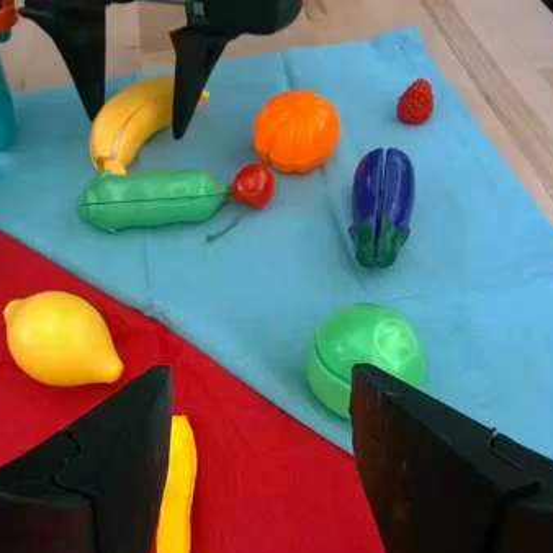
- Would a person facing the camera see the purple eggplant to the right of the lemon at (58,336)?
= no
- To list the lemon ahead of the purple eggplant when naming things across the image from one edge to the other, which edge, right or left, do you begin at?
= left
